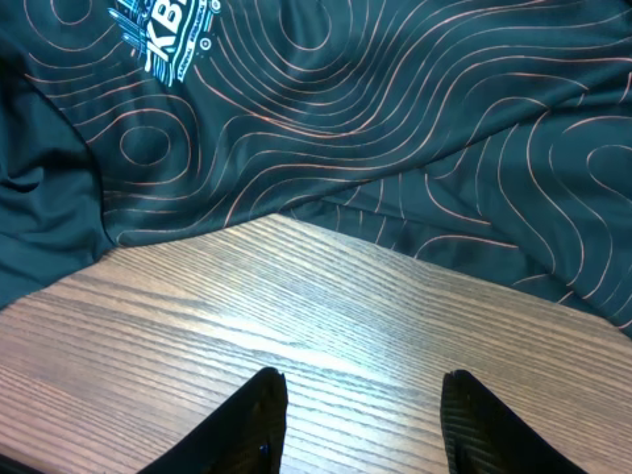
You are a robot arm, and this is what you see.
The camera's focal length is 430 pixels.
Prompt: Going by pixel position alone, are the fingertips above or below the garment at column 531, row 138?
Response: below

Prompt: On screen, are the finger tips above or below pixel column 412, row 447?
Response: above

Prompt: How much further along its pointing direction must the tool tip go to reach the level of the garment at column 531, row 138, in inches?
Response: 6.9

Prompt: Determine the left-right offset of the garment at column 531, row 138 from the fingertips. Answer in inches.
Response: right by 3.8

